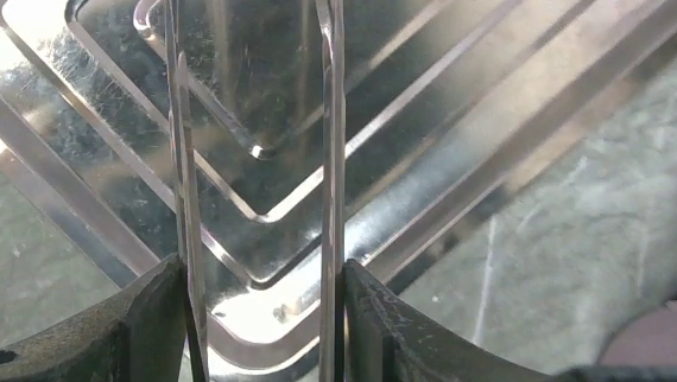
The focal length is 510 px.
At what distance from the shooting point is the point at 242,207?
234 millimetres

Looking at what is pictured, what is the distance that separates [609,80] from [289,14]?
0.485 feet

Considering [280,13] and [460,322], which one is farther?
[460,322]

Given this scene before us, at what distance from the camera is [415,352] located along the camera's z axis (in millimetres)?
82

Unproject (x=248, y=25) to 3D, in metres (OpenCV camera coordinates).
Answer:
(-0.040, -0.073, 0.225)

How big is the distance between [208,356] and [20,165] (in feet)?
0.398

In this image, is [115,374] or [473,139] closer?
[115,374]

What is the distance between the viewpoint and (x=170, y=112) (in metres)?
0.225

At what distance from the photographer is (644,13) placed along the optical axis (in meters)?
0.247

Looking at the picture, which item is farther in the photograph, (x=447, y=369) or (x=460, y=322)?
(x=460, y=322)

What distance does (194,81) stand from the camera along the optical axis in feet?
0.738

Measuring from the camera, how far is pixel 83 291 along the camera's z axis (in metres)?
0.231

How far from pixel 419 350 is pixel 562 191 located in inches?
7.69

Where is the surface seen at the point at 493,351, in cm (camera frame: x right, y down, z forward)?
(7.6, 8.0, 26.0)

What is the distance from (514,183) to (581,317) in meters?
0.078

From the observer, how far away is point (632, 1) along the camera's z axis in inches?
9.66

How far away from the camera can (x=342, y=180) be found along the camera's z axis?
0.238 metres

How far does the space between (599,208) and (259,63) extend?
174mm

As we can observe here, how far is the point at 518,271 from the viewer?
0.841 ft

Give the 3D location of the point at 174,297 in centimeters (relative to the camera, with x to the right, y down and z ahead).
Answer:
(-4.2, 2.7, 12.6)

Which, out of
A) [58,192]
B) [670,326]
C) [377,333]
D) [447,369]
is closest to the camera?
[447,369]

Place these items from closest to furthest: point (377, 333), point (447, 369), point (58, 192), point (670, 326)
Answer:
1. point (447, 369)
2. point (377, 333)
3. point (58, 192)
4. point (670, 326)

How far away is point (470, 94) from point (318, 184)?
0.080 metres
